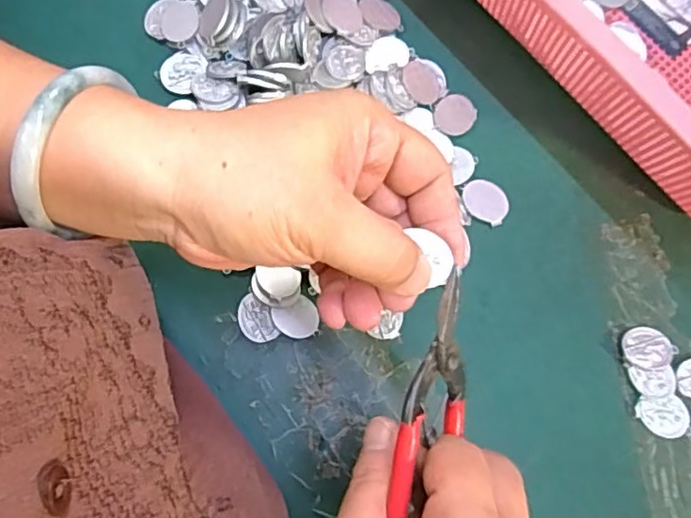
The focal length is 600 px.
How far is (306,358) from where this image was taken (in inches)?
11.84

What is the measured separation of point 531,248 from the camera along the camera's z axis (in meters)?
0.326

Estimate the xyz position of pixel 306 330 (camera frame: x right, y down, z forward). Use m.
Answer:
(-0.020, 0.036, 0.300)

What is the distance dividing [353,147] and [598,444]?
0.202 m

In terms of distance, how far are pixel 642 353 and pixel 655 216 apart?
0.245 ft

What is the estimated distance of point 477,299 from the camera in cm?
31.9

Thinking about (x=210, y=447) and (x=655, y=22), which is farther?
(x=655, y=22)

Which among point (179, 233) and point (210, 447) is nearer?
point (179, 233)

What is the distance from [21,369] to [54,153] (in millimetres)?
80

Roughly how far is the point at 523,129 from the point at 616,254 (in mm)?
83

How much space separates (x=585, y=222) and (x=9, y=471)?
0.292 meters

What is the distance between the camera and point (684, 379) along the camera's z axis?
316 mm

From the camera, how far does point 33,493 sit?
0.146 meters

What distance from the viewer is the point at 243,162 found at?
0.618ft

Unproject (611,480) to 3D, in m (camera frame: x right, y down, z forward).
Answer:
(0.128, 0.108, 0.305)

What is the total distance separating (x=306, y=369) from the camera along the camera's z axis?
0.300 metres

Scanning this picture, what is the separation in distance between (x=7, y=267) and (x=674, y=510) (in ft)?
1.027

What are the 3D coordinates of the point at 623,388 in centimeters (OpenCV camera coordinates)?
(13.7, 6.5, 31.4)

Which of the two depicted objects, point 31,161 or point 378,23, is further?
point 378,23

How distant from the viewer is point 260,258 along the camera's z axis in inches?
7.76

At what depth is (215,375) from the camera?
11.60 inches

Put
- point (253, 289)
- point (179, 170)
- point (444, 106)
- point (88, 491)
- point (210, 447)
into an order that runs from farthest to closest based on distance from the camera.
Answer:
point (444, 106) > point (253, 289) > point (210, 447) > point (179, 170) > point (88, 491)

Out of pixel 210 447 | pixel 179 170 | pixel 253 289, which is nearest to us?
pixel 179 170
